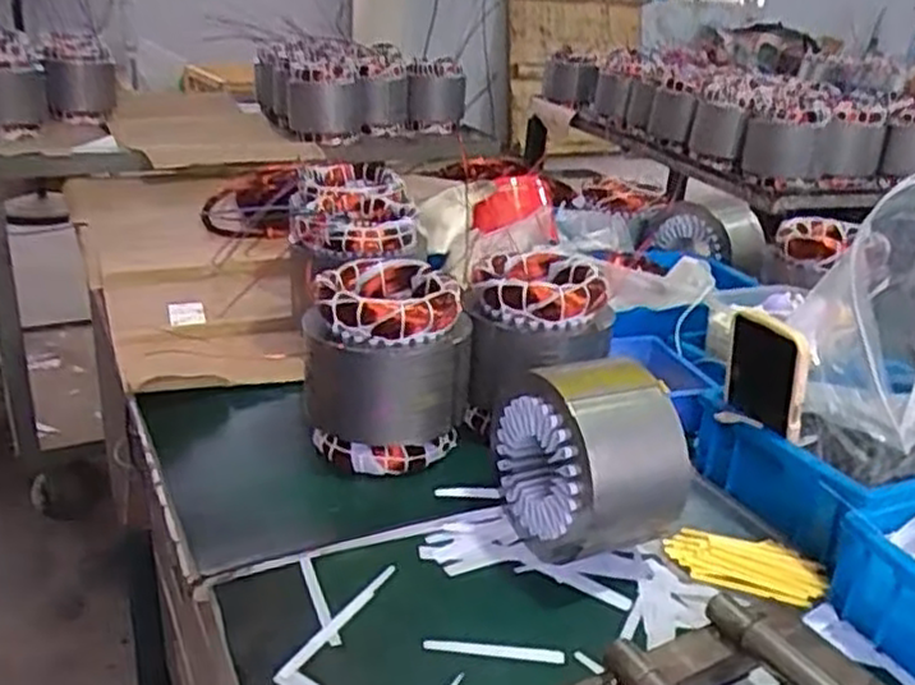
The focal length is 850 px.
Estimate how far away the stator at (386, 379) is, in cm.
78.3
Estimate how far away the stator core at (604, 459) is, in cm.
68.2
